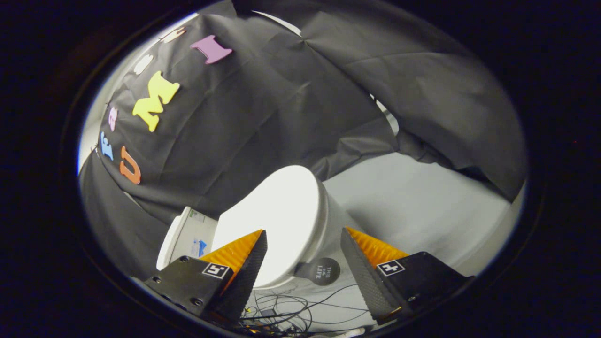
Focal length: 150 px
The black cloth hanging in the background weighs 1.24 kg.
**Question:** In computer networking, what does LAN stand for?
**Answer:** Local area network

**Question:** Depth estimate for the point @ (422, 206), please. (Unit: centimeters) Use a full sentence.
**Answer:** Along the camera's viewing axis, the point @ (422, 206) is 45.5 centimetres out.

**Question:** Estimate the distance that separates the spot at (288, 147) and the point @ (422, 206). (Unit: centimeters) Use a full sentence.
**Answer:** The direct distance between the spot at (288, 147) and the point @ (422, 206) works out to 82.7 centimetres.

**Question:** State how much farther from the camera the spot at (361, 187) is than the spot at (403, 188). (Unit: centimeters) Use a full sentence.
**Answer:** Along the optical axis, the spot at (361, 187) lies beyond the spot at (403, 188) by 20.7 centimetres.

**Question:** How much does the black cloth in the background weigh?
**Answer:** The black cloth weighs 1.24 kg.

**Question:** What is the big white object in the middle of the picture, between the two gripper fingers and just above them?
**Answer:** It looks like a white toilet with its lid closed.

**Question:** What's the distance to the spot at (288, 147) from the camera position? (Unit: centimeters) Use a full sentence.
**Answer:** Relative to the camera, the spot at (288, 147) sits at a depth of 93.9 centimetres.

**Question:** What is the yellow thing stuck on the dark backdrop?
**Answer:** It is a yellow letter M.

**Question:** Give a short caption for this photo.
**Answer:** Gripper reaching toward a white toilet

